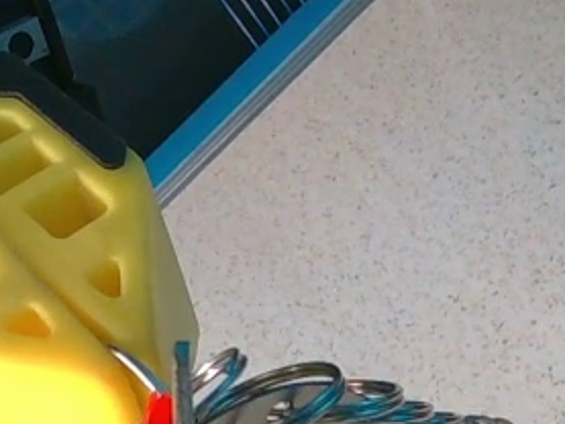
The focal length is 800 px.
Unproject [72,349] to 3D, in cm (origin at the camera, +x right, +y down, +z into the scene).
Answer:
(-2.5, 1.7, 9.4)

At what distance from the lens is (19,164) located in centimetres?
11.9

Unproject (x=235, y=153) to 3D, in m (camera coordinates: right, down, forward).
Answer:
(-0.050, -0.060, 0.826)

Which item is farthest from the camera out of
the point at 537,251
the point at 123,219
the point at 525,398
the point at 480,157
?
the point at 480,157

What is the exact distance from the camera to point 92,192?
115 mm

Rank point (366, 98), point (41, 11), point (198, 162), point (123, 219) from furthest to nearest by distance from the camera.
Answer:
point (198, 162) > point (366, 98) > point (41, 11) > point (123, 219)

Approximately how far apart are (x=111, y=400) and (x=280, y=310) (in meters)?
0.60

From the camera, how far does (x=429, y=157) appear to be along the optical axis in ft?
2.32

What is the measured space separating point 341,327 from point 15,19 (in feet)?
1.69

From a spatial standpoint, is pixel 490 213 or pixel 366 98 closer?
pixel 490 213

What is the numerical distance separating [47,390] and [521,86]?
0.66 m

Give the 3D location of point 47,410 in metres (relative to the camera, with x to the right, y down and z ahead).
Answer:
(-0.029, 0.024, 0.095)

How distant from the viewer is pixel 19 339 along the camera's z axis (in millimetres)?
94

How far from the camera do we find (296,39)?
90.4 cm

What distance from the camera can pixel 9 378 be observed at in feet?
0.30

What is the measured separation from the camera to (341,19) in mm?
885

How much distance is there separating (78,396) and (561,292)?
54.0cm

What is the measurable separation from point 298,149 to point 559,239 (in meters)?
0.27

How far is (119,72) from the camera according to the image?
83.7cm

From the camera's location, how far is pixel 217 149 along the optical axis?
851 mm

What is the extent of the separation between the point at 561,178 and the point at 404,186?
12.5 centimetres

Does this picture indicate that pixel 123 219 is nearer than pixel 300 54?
Yes

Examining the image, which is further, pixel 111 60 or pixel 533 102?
pixel 111 60
